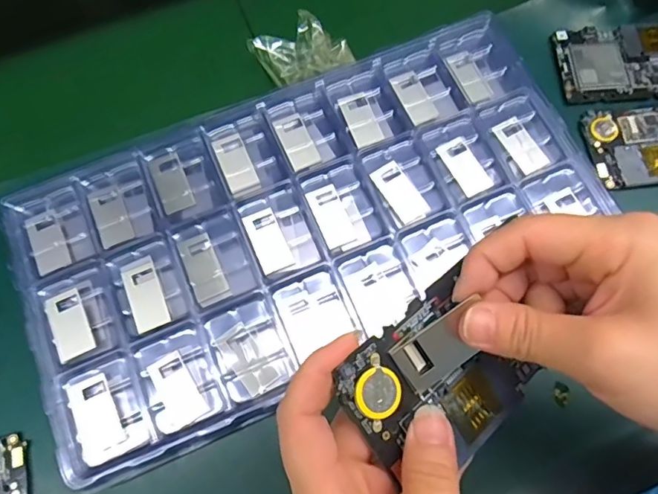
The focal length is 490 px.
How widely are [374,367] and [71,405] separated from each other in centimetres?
21.3

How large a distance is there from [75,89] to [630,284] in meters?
0.688

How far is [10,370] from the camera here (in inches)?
13.19

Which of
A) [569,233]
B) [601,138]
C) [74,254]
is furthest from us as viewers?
[601,138]

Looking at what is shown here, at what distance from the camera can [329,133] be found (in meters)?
0.364

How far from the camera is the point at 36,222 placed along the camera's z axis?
34.2 cm

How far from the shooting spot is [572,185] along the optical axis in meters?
0.347

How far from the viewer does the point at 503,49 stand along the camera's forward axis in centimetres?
37.6

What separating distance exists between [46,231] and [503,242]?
303mm

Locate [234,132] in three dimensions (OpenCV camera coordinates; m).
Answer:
(-0.069, -0.084, 0.359)

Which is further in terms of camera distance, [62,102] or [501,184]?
[62,102]

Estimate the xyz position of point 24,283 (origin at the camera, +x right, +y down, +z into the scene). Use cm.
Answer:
(-20.0, 2.4, 32.3)

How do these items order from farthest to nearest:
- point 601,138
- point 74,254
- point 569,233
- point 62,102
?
point 62,102 > point 601,138 > point 74,254 > point 569,233

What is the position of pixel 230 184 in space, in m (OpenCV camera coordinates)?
(-0.069, -0.044, 0.349)

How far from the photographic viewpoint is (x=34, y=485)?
314 mm

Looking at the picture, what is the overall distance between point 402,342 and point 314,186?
170mm

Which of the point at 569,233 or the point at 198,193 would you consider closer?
the point at 569,233

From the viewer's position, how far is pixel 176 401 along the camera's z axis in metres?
0.307

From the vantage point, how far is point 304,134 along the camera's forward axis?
0.358 metres

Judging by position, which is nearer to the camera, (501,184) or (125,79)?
(501,184)

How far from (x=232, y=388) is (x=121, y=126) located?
512 mm

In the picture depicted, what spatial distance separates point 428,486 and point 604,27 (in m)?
0.403

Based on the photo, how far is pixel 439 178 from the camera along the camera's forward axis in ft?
1.132
